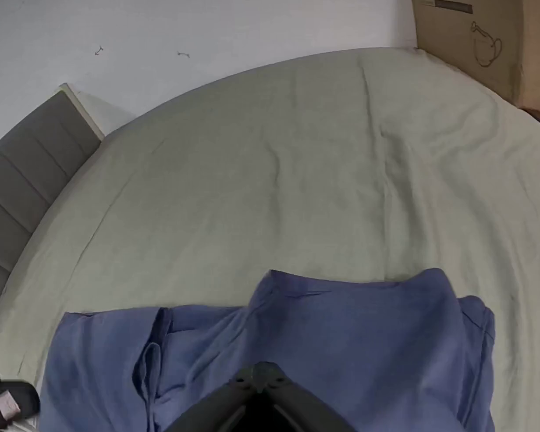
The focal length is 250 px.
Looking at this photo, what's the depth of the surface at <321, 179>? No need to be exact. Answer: 31cm
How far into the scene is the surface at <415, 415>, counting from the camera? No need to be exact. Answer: 10cm
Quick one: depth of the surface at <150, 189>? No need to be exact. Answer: 43cm
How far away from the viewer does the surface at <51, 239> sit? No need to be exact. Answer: 49cm
